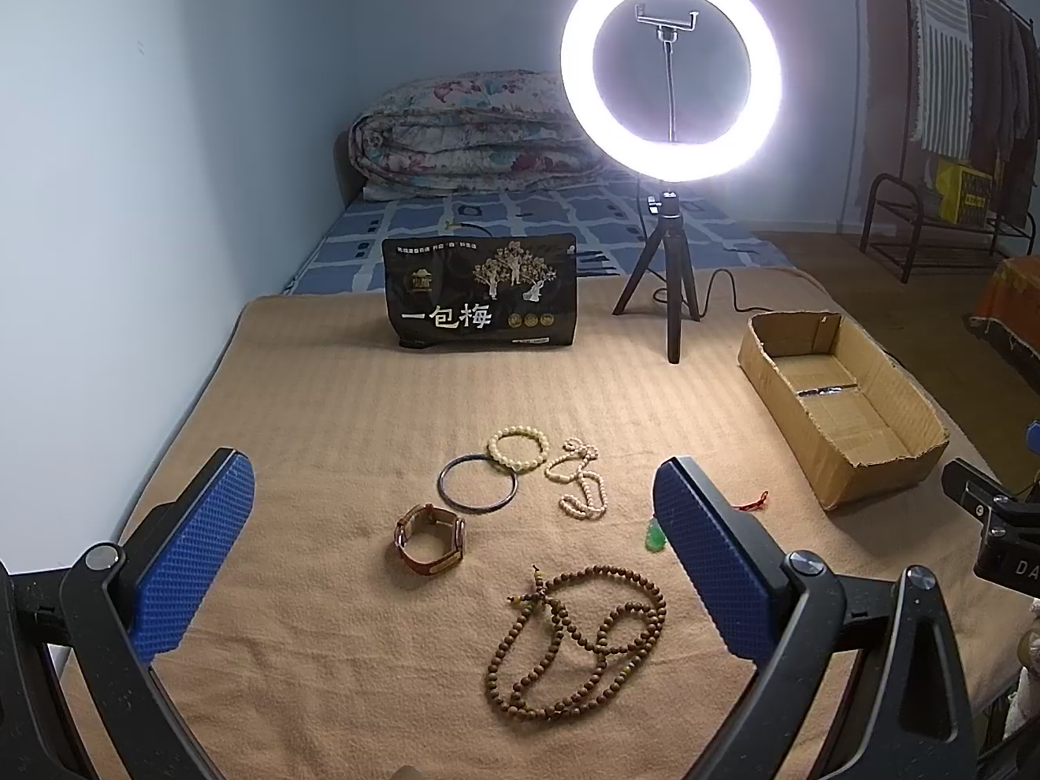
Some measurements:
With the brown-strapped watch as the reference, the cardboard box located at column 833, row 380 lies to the right in the picture.
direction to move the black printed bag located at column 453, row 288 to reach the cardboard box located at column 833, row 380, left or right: right
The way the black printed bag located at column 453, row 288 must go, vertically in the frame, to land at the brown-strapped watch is down.
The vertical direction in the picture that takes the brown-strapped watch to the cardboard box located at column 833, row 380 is up.
